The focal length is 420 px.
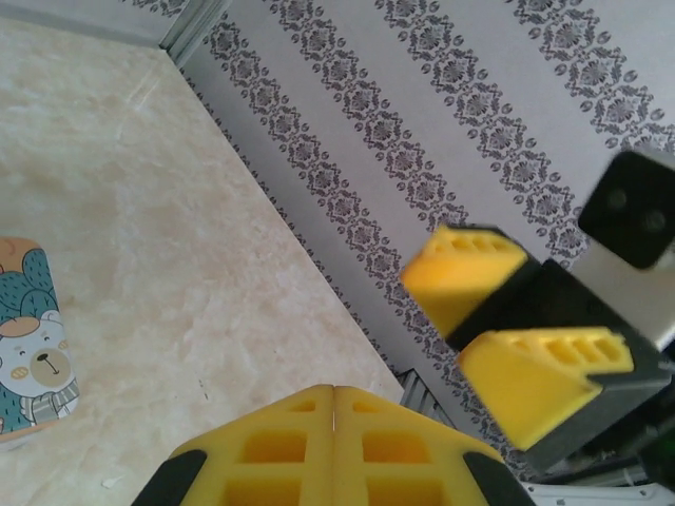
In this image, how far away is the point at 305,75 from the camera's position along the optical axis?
0.689 meters

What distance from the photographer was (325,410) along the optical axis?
0.257 ft

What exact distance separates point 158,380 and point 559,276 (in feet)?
1.137

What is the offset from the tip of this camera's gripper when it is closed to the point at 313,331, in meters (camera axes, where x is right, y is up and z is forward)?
(-0.025, -0.074, 0.506)

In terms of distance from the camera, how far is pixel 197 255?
508 mm

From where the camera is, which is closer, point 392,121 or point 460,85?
point 460,85

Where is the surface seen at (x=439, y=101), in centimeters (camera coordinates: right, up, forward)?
(16.3, 23.2, 62.1)

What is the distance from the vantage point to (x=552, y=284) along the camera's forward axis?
196 mm

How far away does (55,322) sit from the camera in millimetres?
274

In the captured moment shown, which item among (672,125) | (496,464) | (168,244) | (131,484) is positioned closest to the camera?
(496,464)

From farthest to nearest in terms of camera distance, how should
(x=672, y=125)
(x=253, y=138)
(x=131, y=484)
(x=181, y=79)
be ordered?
(x=253, y=138), (x=181, y=79), (x=672, y=125), (x=131, y=484)

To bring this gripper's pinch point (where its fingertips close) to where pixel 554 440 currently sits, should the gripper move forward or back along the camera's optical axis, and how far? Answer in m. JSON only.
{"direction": "forward", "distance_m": 0.046}

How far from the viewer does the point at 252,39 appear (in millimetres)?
707

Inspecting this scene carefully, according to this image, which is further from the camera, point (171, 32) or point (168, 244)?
point (171, 32)

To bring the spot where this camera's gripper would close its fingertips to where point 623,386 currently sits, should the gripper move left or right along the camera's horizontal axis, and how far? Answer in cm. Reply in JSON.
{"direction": "right", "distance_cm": 9.3}

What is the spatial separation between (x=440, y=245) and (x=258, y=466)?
13.4 cm

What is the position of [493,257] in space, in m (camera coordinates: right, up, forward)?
(0.072, -0.001, 0.183)

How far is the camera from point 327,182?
0.725m

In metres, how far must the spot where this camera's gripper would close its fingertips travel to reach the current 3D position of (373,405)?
0.015

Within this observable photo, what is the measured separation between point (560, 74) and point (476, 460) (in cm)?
63.2

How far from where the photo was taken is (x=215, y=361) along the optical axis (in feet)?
1.461

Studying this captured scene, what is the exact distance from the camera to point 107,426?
0.332m

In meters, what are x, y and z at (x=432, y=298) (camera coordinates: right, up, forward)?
(0.046, -0.019, 0.186)

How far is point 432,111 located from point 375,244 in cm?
23.3

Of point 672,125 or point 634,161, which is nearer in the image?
point 634,161

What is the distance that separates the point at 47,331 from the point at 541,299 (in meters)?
0.295

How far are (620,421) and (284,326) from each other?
432mm
